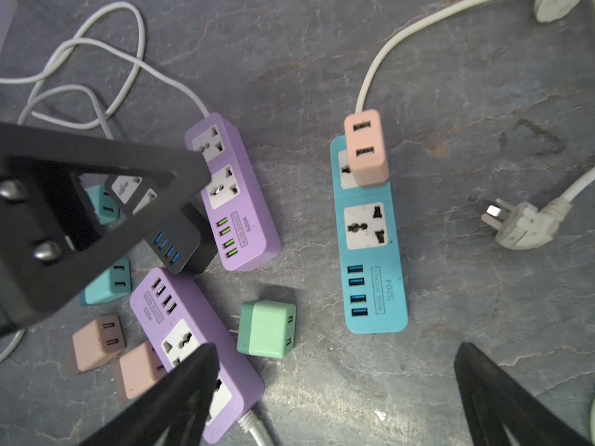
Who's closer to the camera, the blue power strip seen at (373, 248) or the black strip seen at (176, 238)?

the blue power strip

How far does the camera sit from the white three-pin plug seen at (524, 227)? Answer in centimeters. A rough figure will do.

18 cm

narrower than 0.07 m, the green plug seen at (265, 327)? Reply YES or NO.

YES

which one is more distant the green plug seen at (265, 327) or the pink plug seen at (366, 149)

the green plug

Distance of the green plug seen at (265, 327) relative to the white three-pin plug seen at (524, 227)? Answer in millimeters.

215 mm

